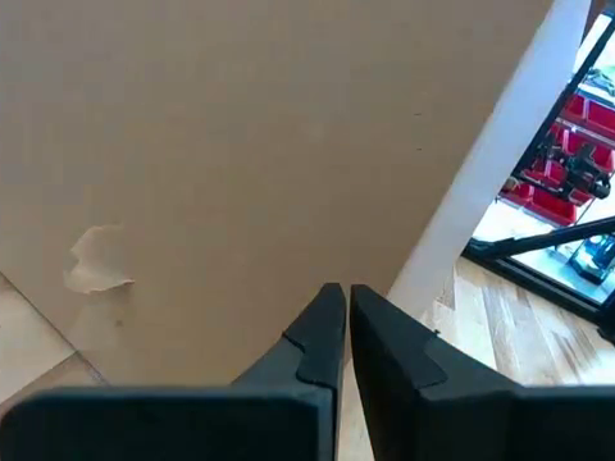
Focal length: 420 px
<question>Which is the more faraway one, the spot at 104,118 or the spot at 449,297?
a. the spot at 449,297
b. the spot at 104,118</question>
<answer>a</answer>
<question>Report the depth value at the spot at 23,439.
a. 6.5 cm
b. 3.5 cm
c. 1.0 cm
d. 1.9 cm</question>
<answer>b</answer>
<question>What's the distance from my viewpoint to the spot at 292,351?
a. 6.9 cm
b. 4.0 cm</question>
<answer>a</answer>
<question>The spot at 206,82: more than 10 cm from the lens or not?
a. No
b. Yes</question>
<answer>b</answer>
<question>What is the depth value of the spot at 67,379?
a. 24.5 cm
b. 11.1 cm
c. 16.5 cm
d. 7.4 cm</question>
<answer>a</answer>
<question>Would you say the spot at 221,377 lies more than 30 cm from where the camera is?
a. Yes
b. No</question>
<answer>b</answer>
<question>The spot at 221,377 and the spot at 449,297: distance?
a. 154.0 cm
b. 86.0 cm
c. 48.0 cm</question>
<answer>c</answer>
